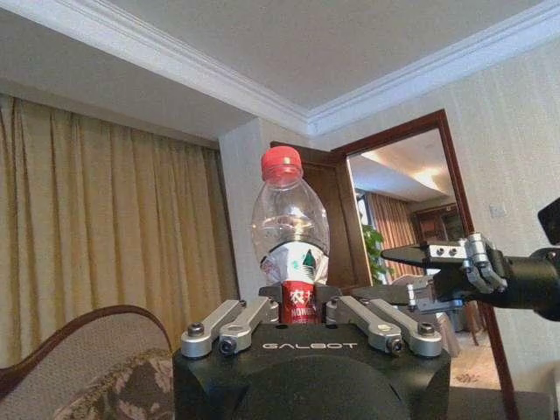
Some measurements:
By my estimate, the spot at <195, 121> is 2.45 metres from the camera.
Seen from the camera, the spot at <333, 211> lies at a depth of 2.64 metres.
The spot at <333, 211> lies at a distance from the spot at <133, 241> of about 1.47 metres.
The spot at <429, 142> has a depth from the camera of 2.62 metres.
Relative to the camera, the spot at <137, 182> sits at a depth of 2.53 metres.
